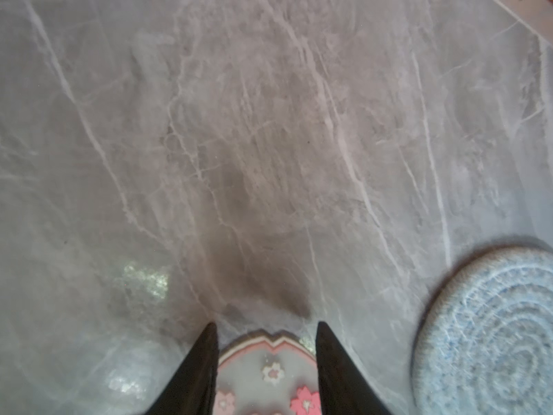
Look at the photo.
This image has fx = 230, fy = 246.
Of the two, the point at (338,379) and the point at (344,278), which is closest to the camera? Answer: point at (338,379)
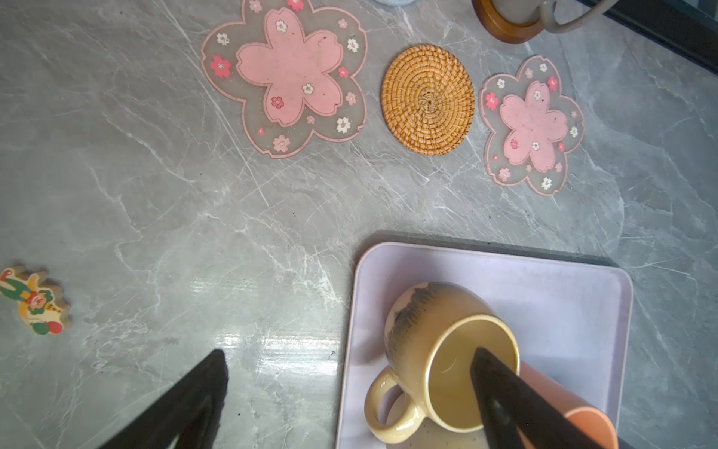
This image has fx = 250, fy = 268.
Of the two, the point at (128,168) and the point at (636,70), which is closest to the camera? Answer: point at (128,168)
